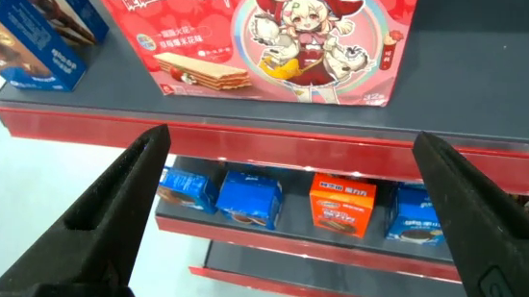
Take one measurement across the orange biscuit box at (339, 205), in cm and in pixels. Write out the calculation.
Real span ≈ 9.9 cm
Edge pixels: (311, 199), (371, 212)
Apparent span = √((371 − 311)² + (212 − 199)²) = 61 px
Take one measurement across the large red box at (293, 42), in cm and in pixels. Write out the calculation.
Real span ≈ 22.1 cm
Edge pixels: (131, 42), (404, 42)
Apparent span = 404 − 131 = 273 px
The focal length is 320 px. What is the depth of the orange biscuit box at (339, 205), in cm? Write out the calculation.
Depth = focal length × real span / apparent span = 320 × 9.9 / 61 = 51.9 cm
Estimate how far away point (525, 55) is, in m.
0.29
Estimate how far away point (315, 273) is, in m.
1.02
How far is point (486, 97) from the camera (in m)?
0.27
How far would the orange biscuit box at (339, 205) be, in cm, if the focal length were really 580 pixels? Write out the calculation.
Depth = focal length × real span / apparent span = 580 × 9.9 / 61 = 94.1 cm
